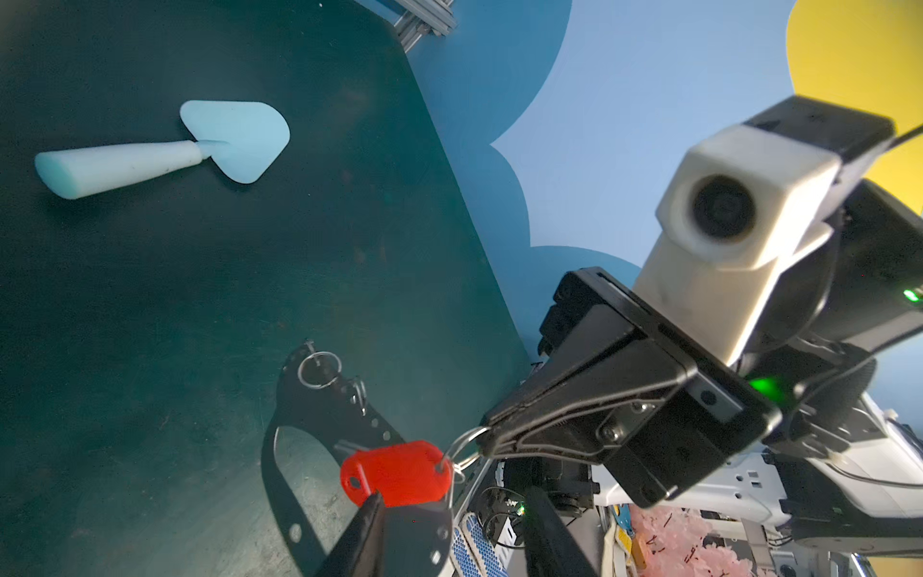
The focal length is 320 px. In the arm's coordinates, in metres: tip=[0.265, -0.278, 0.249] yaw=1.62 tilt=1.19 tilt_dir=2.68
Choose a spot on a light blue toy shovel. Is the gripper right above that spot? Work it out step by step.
Light blue toy shovel: at (239, 140)
Where the gripper would land: (193, 504)
Gap right in the picture: about -0.056 m, ignoring height (the point only appears right of the landing spot because of the viewpoint)
Gap up in the picture: about 0.283 m
Picture right, in the arm's axes = (cos(yaw), sin(yaw)) = (cos(1.62), sin(1.62)) = (-0.049, 0.999)
Picture up, in the arm's axes = (-sin(yaw), cos(yaw)) = (-0.999, -0.049)
Move = gap right * picture right + gap up * picture up = -0.056 * (-0.049, 0.999) + 0.283 * (-0.999, -0.049) = (-0.280, -0.070) m
Goal = tip + move = (0.265, -0.278) + (-0.280, -0.070) = (-0.015, -0.348) m
Distance to move = sqrt((-0.280)^2 + (-0.070)^2) = 0.289 m
Lined up (within 0.02 m)? 0.289 >= 0.02, so no
